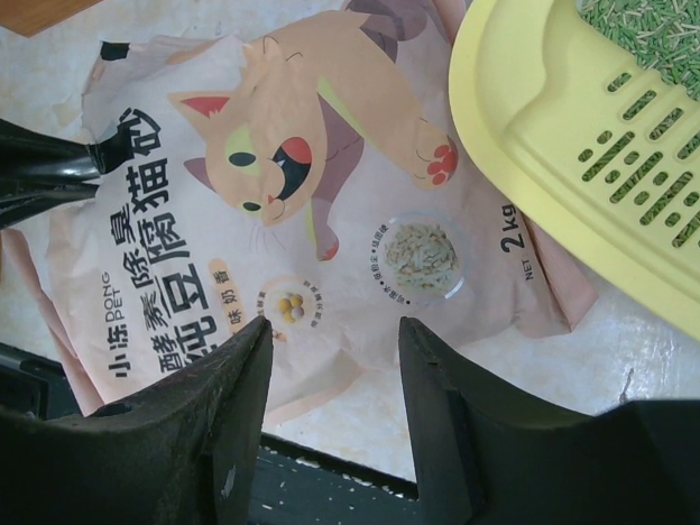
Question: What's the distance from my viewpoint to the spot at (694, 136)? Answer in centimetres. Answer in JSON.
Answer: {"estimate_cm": 16}

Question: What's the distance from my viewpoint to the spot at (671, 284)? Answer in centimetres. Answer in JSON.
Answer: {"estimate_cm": 16}

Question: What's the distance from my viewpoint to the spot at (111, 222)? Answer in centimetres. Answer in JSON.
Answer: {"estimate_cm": 25}

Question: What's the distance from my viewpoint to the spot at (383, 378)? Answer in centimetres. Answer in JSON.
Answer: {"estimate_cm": 30}

